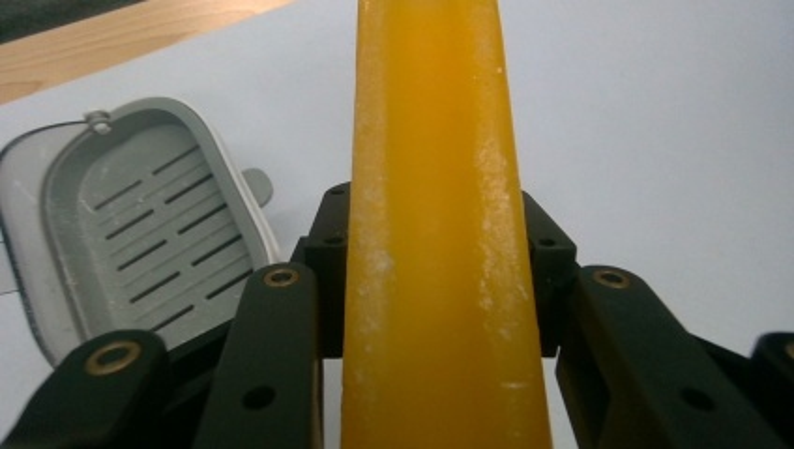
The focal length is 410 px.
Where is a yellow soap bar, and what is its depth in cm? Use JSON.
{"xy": [442, 382], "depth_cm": 6.7}
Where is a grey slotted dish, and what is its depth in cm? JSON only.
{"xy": [139, 232], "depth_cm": 18.2}
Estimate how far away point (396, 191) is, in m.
0.078
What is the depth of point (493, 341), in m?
0.069
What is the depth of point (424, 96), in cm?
8.4
